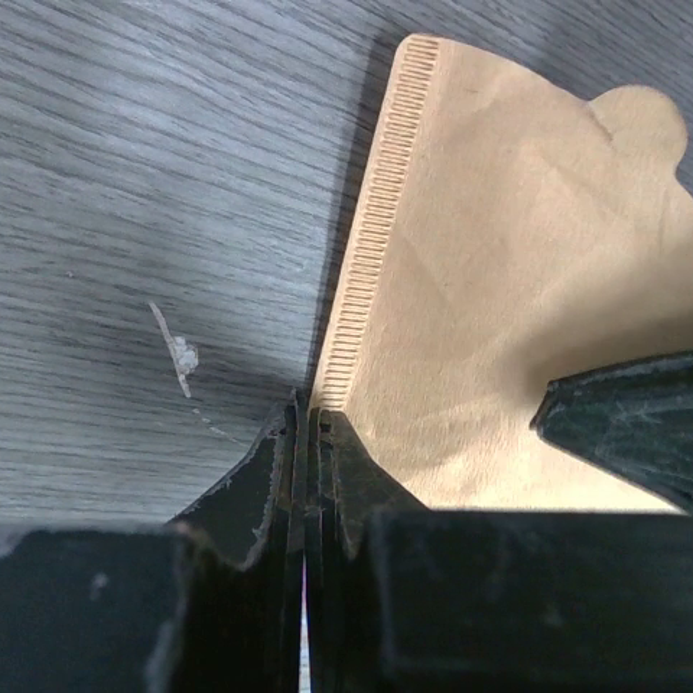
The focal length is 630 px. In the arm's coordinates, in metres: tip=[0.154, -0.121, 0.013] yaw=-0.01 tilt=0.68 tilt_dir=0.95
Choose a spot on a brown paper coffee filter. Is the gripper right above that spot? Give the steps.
Brown paper coffee filter: pixel (540, 263)
Spot straight below the gripper: (300, 416)
Error right in the picture ≈ 0.055 m
Error up in the picture ≈ 0.038 m
Picture right, in the arm's axes = (cos(yaw), sin(yaw)) = (cos(-0.01), sin(-0.01)) = (1.000, -0.010)
Picture up, in the arm's axes = (-sin(yaw), cos(yaw)) = (0.010, 1.000)
Move = error right × picture right + error up × picture up = 0.055 × (1.000, -0.010) + 0.038 × (0.010, 1.000) = (0.055, 0.037) m
Target = tip + move = (0.154, -0.121) + (0.055, 0.037) = (0.209, -0.084) m
Distance to move = √(0.055² + 0.037²) = 0.066 m
Lined up (within 0.02 m)? 0.066 ≥ 0.02, so no
